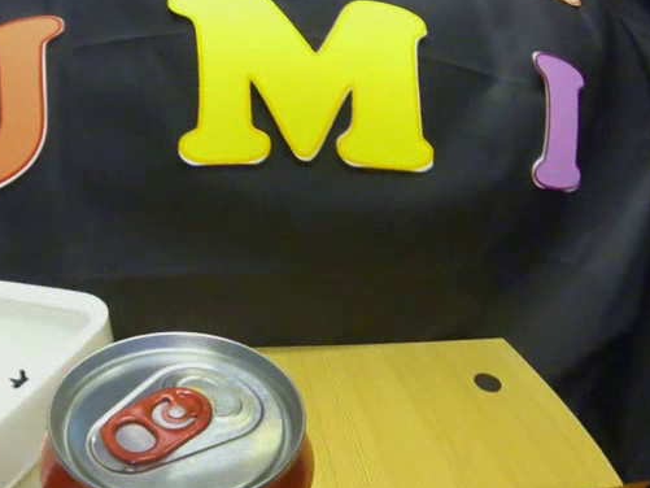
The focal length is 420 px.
Determine the distance from the point at [151, 445] to the point at [65, 143].
(1) 33.4 inches
(2) 19.5 inches
Answer:
(2) 19.5 inches
Which one is more in the foreground, the point at [526, 401] or the point at [453, 438]?
(1) the point at [453, 438]
(2) the point at [526, 401]
Answer:
(1) the point at [453, 438]
How far is the point at [65, 143] beyond the point at [151, 445] as seen from the camera?
(1) 22.5 inches
(2) 9.0 inches
(3) 35.6 inches
(4) 14.2 inches
Answer:
(4) 14.2 inches
distance camera the point at [408, 401]
(1) 37.5 inches
(2) 22.2 inches
Answer:
(2) 22.2 inches
